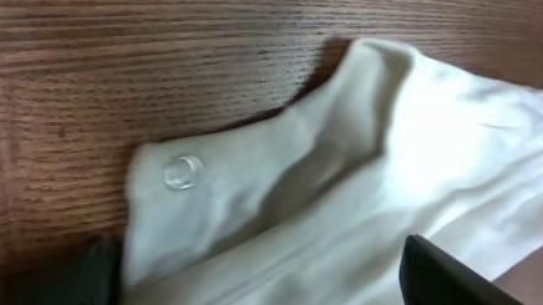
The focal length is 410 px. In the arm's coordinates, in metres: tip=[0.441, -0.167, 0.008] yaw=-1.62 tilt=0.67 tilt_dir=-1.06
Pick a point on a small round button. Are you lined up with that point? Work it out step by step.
Small round button: at (183, 168)
Where the gripper would land if lowered vertically: (212, 224)
Gap right in the picture ~ -0.008 m
Gap up in the picture ~ 0.018 m
Picture right, in the arm's axes = (cos(yaw), sin(yaw)) = (cos(-1.62), sin(-1.62)) = (-0.049, -0.999)
Picture up, in the arm's axes = (-sin(yaw), cos(yaw)) = (0.999, -0.049)
Move = gap right * picture right + gap up * picture up = -0.008 * (-0.049, -0.999) + 0.018 * (0.999, -0.049) = (0.018, 0.007) m
Target = tip + move = (0.441, -0.167) + (0.018, 0.007) = (0.459, -0.160) m
Distance to move = sqrt(0.018**2 + 0.007**2) = 0.019 m
Lined up (within 0.02 m)? 0.019 < 0.02, so yes
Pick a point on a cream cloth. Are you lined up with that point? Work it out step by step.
Cream cloth: at (429, 150)
Where the gripper would land if lowered vertically: (212, 224)
Gap right in the picture ~ 0.097 m
Gap up in the picture ~ 0.011 m
Picture right, in the arm's axes = (cos(yaw), sin(yaw)) = (cos(-1.62), sin(-1.62)) = (-0.049, -0.999)
Picture up, in the arm's axes = (-sin(yaw), cos(yaw)) = (0.999, -0.049)
Move = gap right * picture right + gap up * picture up = 0.097 * (-0.049, -0.999) + 0.011 * (0.999, -0.049) = (0.006, -0.097) m
Target = tip + move = (0.441, -0.167) + (0.006, -0.097) = (0.447, -0.264) m
Distance to move = sqrt(0.006**2 + (-0.097)**2) = 0.097 m
Lined up (within 0.02 m)? 0.097 >= 0.02, so no
